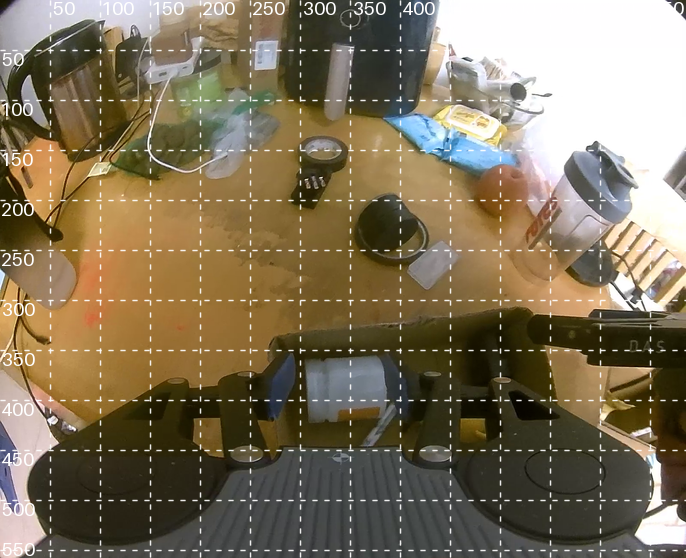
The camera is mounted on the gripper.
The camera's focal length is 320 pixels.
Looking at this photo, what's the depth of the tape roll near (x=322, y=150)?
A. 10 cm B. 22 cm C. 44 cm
C
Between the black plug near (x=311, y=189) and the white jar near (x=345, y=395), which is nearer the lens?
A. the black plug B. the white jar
B
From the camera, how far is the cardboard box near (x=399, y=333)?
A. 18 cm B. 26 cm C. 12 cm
B
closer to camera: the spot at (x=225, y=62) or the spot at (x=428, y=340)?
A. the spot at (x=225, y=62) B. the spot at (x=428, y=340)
B
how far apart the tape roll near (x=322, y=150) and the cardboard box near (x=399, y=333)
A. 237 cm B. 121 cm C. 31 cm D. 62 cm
C
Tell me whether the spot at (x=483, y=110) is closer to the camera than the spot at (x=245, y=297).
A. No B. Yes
A
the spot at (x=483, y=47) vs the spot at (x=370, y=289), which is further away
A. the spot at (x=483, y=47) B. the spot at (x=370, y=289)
A
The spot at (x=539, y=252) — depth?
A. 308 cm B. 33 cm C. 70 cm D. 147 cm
B
